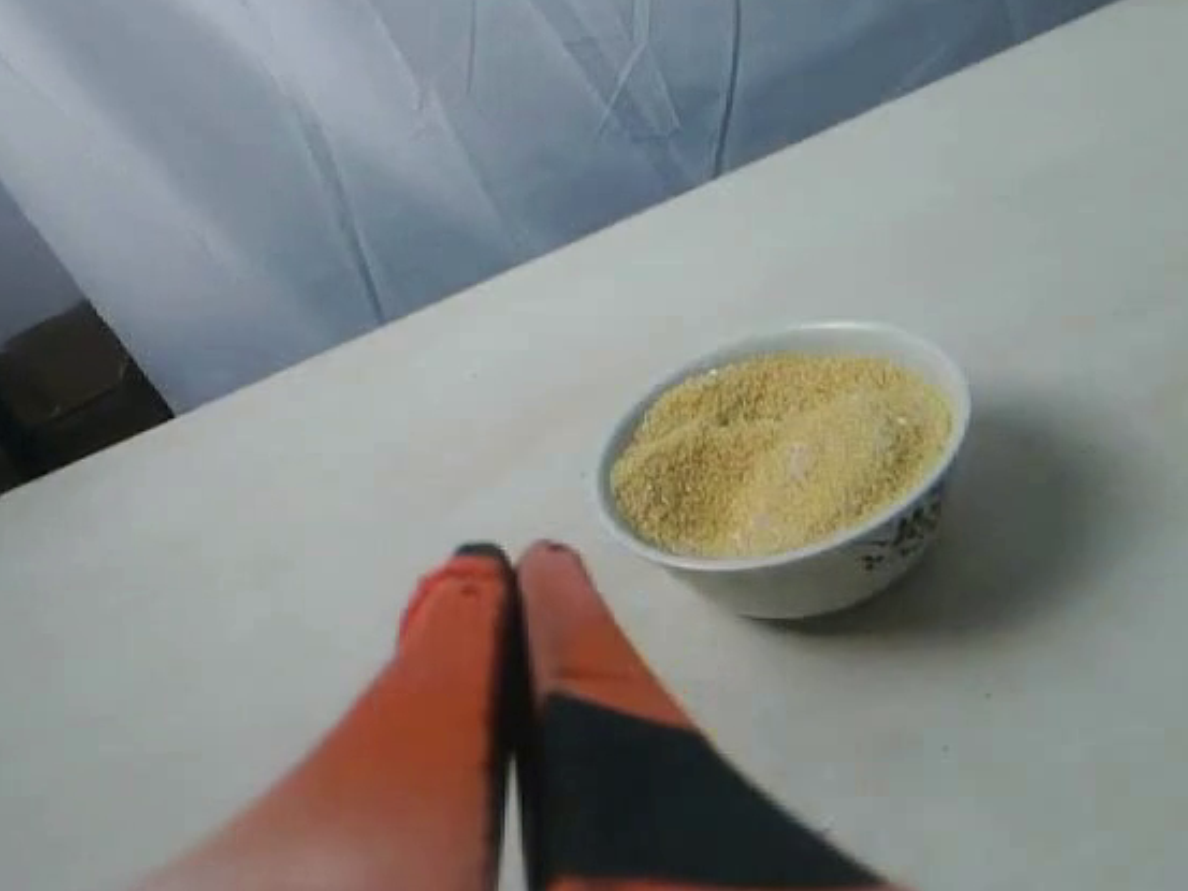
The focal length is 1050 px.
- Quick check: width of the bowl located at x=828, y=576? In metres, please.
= 0.118
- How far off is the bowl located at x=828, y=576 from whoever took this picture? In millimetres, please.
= 316
